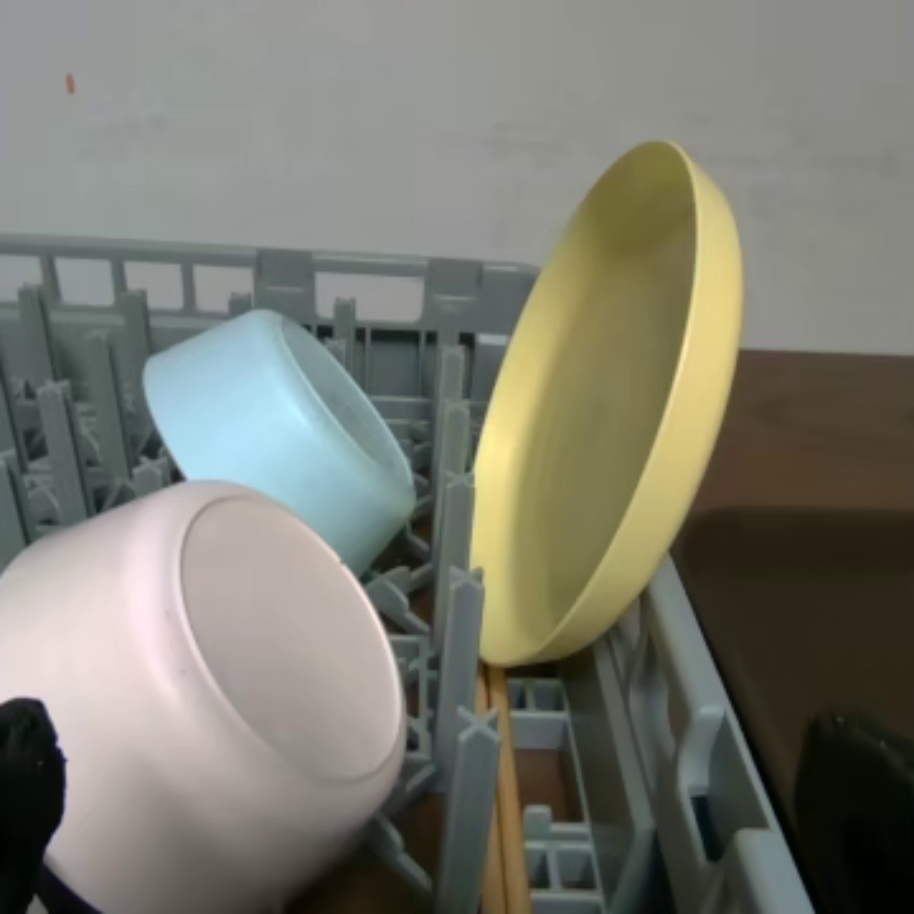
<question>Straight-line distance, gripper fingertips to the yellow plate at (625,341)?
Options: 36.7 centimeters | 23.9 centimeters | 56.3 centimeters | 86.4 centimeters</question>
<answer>23.9 centimeters</answer>
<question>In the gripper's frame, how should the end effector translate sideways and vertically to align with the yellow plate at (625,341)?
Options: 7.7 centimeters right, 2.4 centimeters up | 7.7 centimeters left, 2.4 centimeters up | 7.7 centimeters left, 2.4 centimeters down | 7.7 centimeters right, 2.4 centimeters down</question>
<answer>7.7 centimeters right, 2.4 centimeters down</answer>
